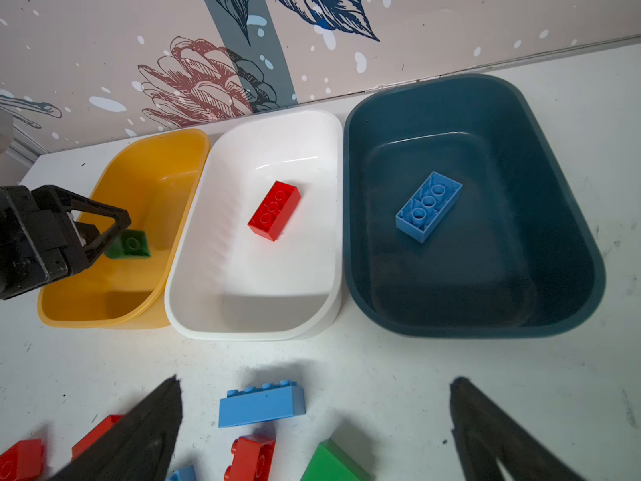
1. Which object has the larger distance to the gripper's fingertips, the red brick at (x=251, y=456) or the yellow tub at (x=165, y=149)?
The yellow tub
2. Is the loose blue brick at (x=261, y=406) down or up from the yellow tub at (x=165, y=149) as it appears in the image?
Down
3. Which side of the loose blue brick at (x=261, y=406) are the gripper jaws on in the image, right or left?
Right
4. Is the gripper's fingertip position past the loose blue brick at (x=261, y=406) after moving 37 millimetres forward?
No
